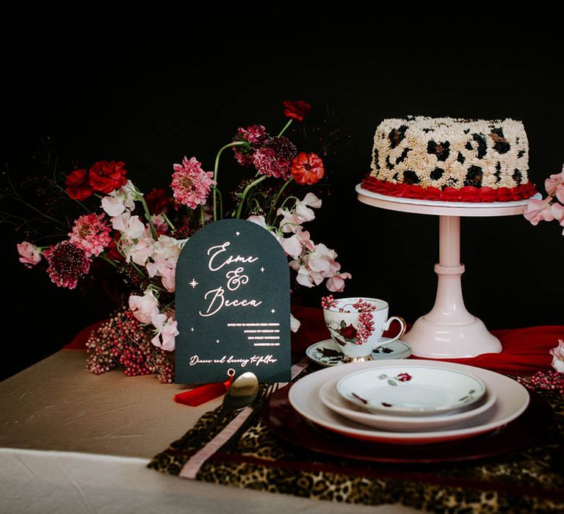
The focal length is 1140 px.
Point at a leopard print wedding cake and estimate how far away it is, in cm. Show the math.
Pixel: (450, 160)
Edges: (372, 157), (528, 164)
Size in pixels = sqrt((528 - 372)^2 + (164 - 157)^2) = 156 px
Physical size ≈ 20.7 cm
Distance from the camera = focal length * physical size / size in pixels = 1140 * 20.7 / 156 = 151.3 cm
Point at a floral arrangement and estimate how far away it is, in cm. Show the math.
Pixel: (167, 230)
Edges: (59, 286), (323, 165)
Size in pixels = sqrt((323 - 59)^2 + (286 - 165)^2) = 290 px
Physical size ≈ 39.5 cm
Distance from the camera = focal length * physical size / size in pixels = 1140 * 39.5 / 290 = 155.3 cm
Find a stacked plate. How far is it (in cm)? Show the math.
Pixel: (407, 402)
Edges: (288, 399), (526, 402)
Size in pixels = sqrt((526 - 288)^2 + (402 - 399)^2) = 238 px
Physical size ≈ 27.0 cm
Distance from the camera = focal length * physical size / size in pixels = 1140 * 27.0 / 238 = 129.3 cm
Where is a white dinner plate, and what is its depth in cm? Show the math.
Pixel: (356, 430)
Edges: (290, 402), (526, 406)
Size in pixels = sqrt((526 - 290)^2 + (406 - 402)^2) = 236 px
Physical size ≈ 26.2 cm
Distance from the camera = focal length * physical size / size in pixels = 1140 * 26.2 / 236 = 126.6 cm
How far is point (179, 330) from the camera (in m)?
1.47
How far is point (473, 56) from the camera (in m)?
1.85
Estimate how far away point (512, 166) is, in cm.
151.1
